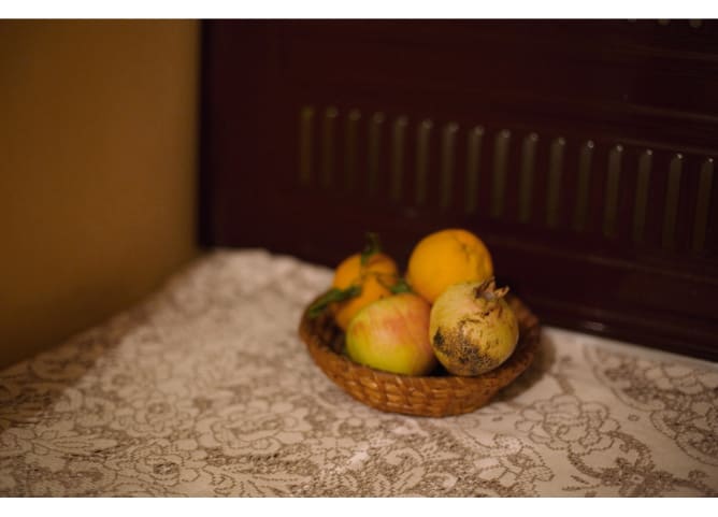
Would you say the orange at (447, 262) sits under 0.67m away from the camera?
=> nope
From the camera, how far is the red and yellow apple at (392, 335)? Measure in m.
=> 1.20m
Estimate how far from the lens the wicker basket at (417, 388) is. Measure in m.
=> 1.18m
